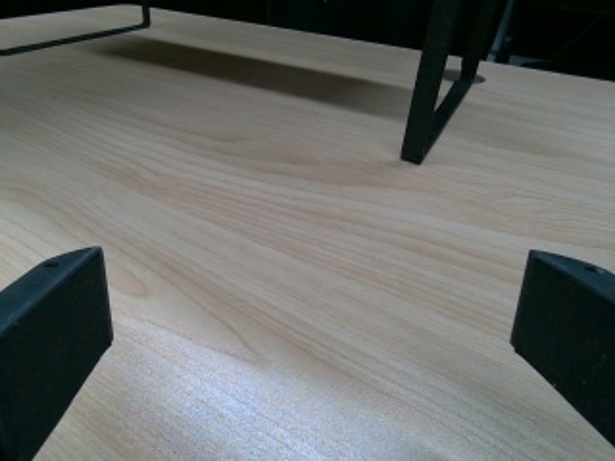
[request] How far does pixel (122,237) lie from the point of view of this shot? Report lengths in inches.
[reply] Looks like 9.5 inches.
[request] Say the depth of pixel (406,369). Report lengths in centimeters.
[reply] The depth is 18.3 centimeters.
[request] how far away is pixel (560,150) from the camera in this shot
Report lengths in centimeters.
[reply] 39.8 centimeters.
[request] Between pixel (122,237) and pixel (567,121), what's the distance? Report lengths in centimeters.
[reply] Just about 46.2 centimeters.
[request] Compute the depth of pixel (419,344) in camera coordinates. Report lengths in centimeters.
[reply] Approximately 19.5 centimeters.
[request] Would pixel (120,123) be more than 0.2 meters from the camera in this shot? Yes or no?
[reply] Yes
